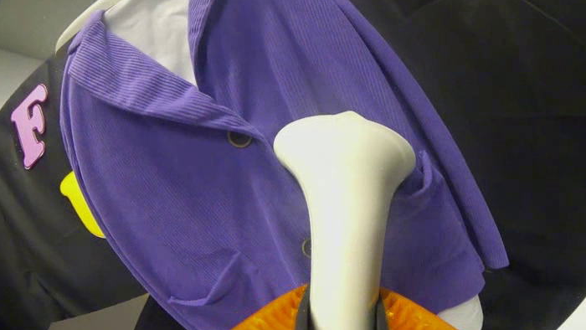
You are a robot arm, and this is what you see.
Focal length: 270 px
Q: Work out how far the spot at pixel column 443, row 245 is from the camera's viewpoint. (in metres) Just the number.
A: 0.224
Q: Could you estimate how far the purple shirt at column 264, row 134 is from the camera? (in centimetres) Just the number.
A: 22.6
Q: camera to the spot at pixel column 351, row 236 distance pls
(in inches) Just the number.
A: 4.7
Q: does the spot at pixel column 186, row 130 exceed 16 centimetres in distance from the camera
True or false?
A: true
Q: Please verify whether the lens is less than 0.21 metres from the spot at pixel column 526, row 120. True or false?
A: false
